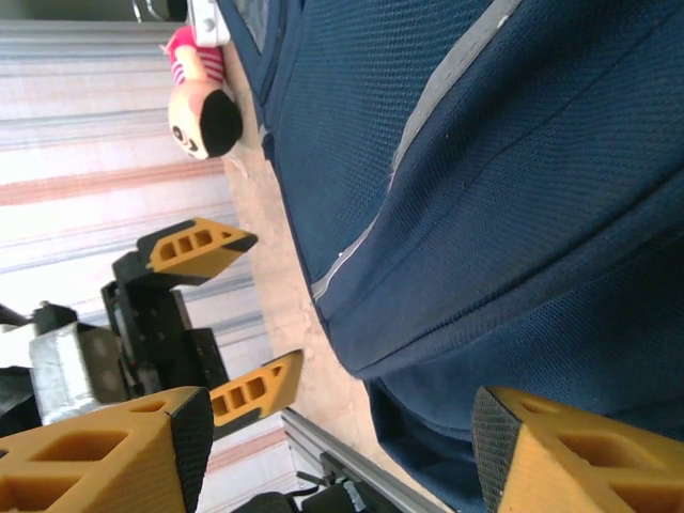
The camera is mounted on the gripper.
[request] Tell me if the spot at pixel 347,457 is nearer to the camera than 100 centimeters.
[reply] Yes.
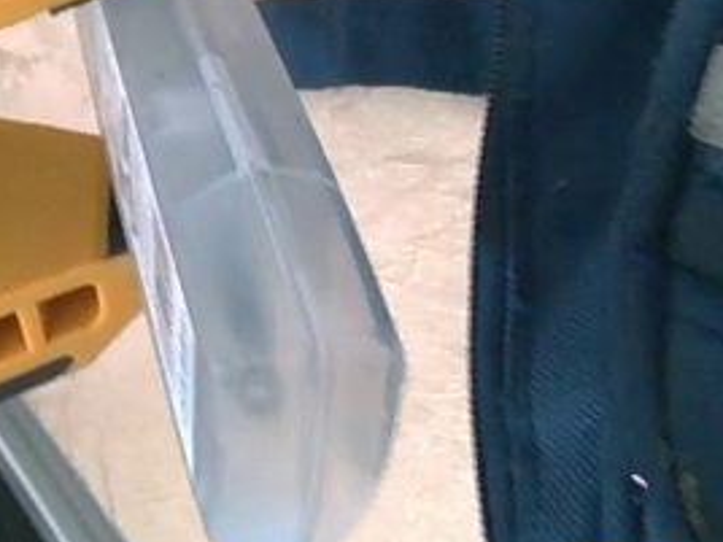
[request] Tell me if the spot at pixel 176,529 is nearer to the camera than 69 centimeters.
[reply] Yes.
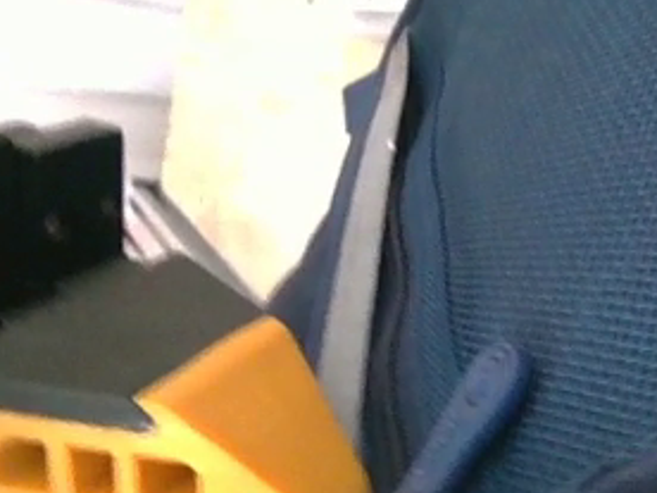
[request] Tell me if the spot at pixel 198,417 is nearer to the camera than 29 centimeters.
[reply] Yes.
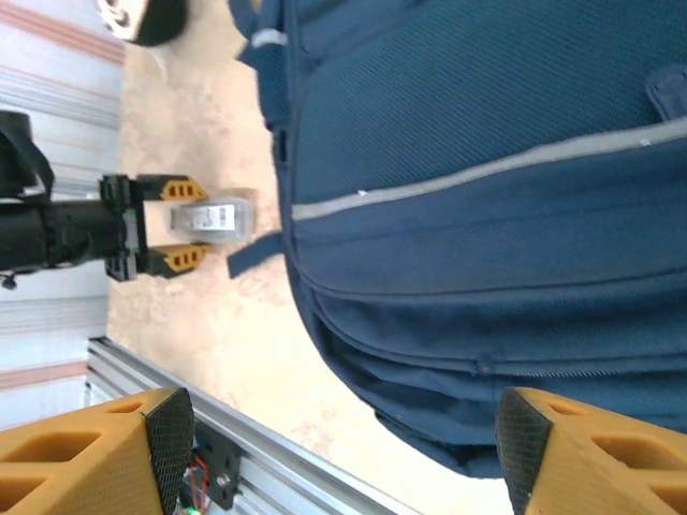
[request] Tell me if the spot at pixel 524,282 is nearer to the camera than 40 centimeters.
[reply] Yes.
